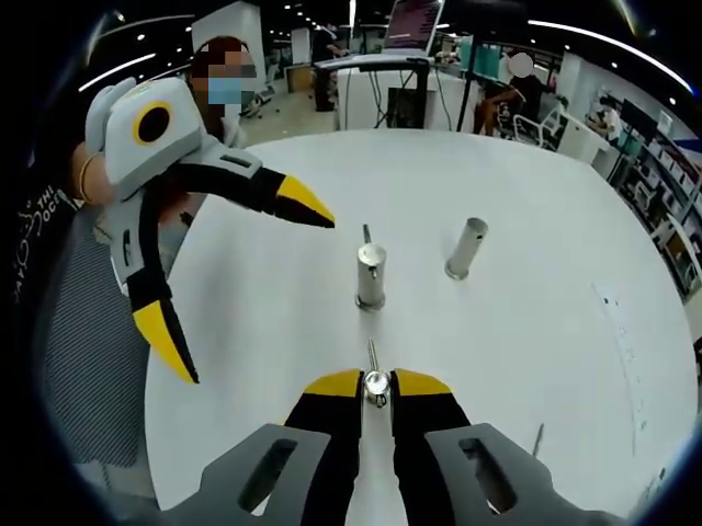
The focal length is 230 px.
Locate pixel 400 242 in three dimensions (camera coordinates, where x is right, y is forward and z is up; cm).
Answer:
(3.7, 24.8, 2.6)

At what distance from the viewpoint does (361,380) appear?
10.0 centimetres

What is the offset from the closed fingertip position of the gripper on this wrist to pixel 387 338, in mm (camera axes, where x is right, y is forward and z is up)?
(14, 59, 3)

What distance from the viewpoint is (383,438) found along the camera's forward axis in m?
0.14

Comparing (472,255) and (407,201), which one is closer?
(472,255)

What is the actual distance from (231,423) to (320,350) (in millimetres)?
105

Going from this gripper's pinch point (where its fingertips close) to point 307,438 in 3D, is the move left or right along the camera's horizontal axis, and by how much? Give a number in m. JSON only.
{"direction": "left", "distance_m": 0.020}

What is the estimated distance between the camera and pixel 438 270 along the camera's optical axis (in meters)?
0.23

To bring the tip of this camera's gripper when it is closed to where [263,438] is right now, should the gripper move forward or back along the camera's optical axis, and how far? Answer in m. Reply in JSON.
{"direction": "back", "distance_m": 0.079}

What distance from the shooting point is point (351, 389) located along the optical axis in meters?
0.09

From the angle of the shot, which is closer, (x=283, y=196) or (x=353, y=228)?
(x=283, y=196)

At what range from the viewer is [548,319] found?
7.34 inches

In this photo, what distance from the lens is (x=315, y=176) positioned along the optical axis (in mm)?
330

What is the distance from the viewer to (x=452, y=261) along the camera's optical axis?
21.4 cm

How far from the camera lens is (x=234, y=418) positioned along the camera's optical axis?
5.41 inches

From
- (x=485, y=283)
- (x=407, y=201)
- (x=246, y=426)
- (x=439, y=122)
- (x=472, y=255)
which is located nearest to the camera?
(x=246, y=426)

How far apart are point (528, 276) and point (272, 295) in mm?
275

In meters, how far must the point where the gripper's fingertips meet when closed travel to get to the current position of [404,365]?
0.05

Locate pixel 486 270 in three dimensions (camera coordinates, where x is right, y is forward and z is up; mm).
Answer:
(128, 225, -3)

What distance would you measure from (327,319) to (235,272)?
0.12 meters

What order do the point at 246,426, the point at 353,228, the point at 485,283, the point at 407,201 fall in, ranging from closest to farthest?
the point at 246,426 < the point at 485,283 < the point at 353,228 < the point at 407,201

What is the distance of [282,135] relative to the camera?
226.6cm

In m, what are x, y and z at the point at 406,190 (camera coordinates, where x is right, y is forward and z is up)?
(0.056, 0.306, 0.107)

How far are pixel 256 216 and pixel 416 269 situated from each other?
0.21 metres

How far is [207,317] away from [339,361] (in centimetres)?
14.2

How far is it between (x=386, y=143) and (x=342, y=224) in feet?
0.81

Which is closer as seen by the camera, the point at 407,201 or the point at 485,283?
the point at 485,283
